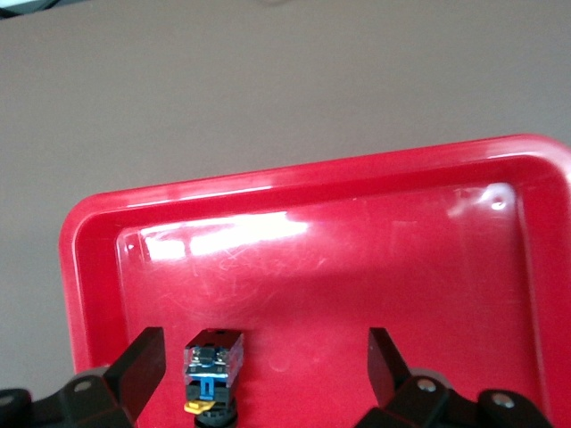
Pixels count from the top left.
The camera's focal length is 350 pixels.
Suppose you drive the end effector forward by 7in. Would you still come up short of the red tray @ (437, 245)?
no
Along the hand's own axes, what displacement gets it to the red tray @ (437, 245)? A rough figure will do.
Shift 0.11m right, 0.04m up and 0.07m forward.
